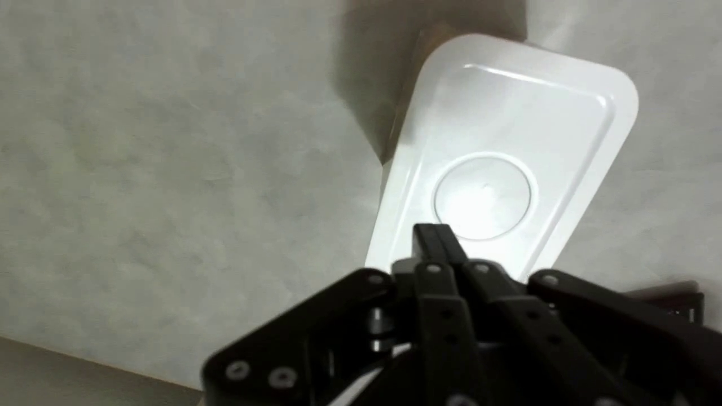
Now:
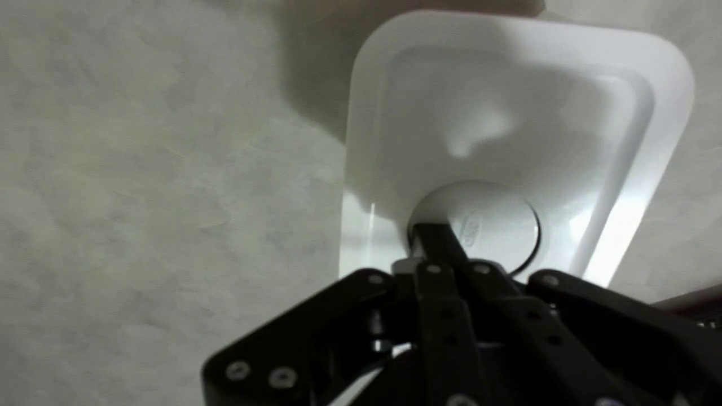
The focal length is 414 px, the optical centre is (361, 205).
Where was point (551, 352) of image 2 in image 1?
on the gripper
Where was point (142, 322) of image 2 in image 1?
[136, 261]
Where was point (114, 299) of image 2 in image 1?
[114, 235]
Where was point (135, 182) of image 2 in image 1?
[155, 130]
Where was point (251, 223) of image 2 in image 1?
[251, 181]
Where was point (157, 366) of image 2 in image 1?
[140, 305]
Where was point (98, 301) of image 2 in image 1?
[98, 235]
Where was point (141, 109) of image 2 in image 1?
[173, 66]
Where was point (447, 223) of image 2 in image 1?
moved
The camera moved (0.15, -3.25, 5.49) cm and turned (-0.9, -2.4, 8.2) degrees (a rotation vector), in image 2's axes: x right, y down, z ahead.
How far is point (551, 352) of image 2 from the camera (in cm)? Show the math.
Match in image 1: it moves with the camera, so can't triangulate
Depth by eye ≈ 8.4 cm
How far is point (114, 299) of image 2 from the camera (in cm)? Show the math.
Match in image 1: (114, 235)
Lens distortion: small
With the camera's turn undone = (114, 235) rotated by (0.9, 2.4, -8.2) degrees = (143, 261)
Disparity in y = 261 - 299 = -38 px
Pixels from centre = 261 - 205 = 56 px
Depth = (focal length · move down - pixels from centre · move ahead) / disparity = (414 · (-3.25) - 56 · 5.49) / (-38) = (-1345.5 - 307.44) / (-38) = -1652.94 / (-38) = 43.5 cm
